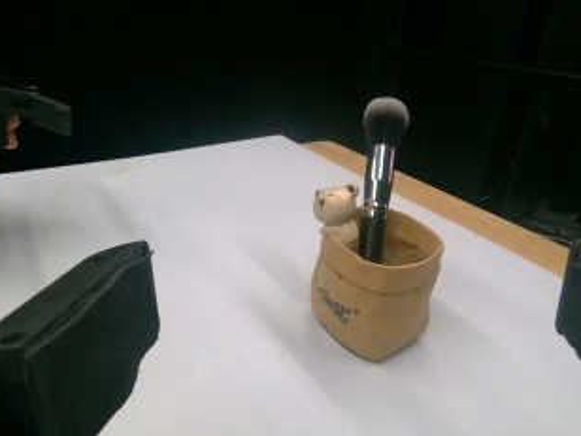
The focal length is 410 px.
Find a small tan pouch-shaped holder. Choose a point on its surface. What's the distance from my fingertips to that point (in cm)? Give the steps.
Where the fingertips would meet: at (350, 250), depth ≈ 11.2 cm
Small tan pouch-shaped holder: at (370, 297), depth ≈ 24.5 cm
Forward = object depth − fingertip depth = 24.5 − 11.2 = 13.3 cm
Right of the fingertips ≈ 2.3 cm
Down from the fingertips ≈ 3.6 cm
Distance = √(forward² + right² + down²) = √(13.3² + 2.3² + 3.6²) = 14.0 cm
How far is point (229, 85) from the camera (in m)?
1.020
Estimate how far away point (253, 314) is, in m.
0.306
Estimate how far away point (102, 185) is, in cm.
48.8
